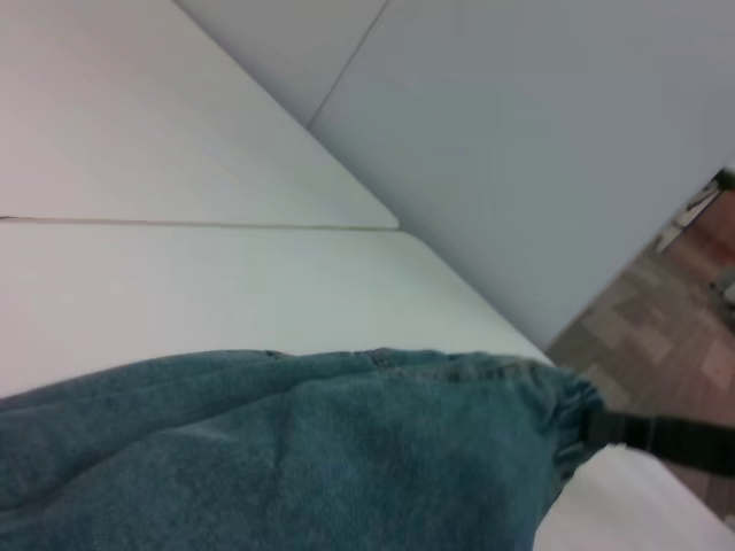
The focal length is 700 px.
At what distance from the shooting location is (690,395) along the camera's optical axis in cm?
354.4

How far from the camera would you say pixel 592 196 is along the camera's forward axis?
0.683 metres

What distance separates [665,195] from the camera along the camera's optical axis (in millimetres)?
653

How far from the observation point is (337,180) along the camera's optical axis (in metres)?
0.732

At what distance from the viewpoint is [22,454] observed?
0.802 feet

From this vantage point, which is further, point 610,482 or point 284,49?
point 284,49

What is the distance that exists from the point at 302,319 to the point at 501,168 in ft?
1.156

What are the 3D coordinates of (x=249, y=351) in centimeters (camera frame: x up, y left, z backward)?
(-3.7, 5.7, -36.5)

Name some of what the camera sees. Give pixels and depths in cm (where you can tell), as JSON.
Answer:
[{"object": "tiled floor", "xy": [678, 311], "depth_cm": 508.9}, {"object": "puckered waist", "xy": [569, 406]}]

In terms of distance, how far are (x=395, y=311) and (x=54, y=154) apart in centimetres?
27.0

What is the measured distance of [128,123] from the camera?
539mm

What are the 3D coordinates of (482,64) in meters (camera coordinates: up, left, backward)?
(0.222, -0.126, -0.723)

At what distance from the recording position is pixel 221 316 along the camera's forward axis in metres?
0.404

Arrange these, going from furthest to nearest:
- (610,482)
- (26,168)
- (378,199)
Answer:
(378,199) > (610,482) > (26,168)

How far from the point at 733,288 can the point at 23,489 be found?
7.348 meters

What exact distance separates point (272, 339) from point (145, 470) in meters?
0.171

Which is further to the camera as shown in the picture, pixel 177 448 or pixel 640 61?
pixel 640 61

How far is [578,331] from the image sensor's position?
331.0 cm
